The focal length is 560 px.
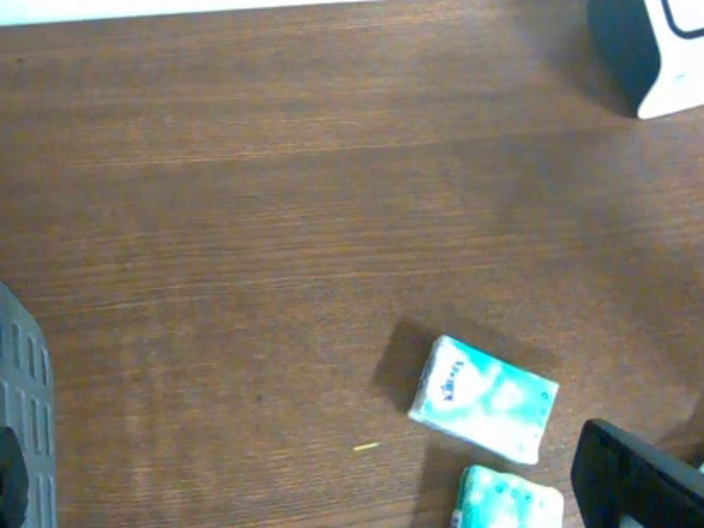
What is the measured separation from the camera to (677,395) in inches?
15.16

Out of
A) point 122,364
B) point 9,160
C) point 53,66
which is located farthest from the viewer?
point 53,66

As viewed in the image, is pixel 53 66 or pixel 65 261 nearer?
pixel 65 261

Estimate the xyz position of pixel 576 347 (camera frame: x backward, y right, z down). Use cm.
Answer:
(-39.0, 15.0, 5.6)

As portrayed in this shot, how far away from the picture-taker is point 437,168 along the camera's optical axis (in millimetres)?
430

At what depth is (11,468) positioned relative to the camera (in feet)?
0.290

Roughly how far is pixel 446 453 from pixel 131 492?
0.193 metres

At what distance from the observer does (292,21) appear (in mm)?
467

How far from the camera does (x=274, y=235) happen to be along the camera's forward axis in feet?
1.293

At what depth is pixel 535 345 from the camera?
387 millimetres

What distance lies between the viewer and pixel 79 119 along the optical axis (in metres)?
0.411

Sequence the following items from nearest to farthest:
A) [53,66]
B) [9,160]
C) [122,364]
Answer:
1. [122,364]
2. [9,160]
3. [53,66]

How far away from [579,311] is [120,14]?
0.431 metres

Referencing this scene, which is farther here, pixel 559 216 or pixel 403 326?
pixel 559 216

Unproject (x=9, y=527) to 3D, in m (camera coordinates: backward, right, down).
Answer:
(-0.088, -0.057, 0.044)

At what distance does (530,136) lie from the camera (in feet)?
1.476

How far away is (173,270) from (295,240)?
0.286 ft

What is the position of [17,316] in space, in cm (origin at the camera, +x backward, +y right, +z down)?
(-29.1, -18.4, 2.9)

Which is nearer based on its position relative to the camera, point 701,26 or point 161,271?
point 161,271

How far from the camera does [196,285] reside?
1.226 ft

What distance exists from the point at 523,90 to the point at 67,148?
0.364m

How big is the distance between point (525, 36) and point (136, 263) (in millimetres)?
373

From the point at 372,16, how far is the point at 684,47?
0.236 meters
